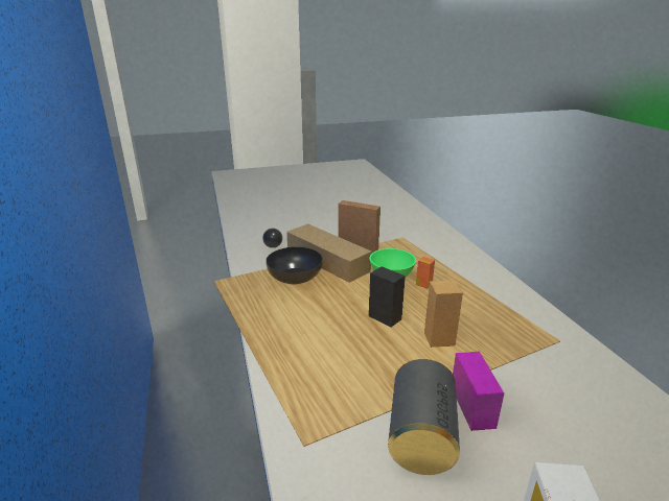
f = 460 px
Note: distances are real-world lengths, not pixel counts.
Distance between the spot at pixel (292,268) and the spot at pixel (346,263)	11.8 cm
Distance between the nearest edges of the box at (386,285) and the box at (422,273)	10.9 cm
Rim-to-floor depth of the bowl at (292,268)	3.5 cm
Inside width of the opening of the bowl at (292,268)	10.3 cm
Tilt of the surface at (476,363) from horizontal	0 deg
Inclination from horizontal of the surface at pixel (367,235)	90 deg
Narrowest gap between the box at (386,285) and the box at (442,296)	4.6 cm
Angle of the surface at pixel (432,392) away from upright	81 deg
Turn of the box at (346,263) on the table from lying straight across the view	46 deg
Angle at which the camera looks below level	27 deg
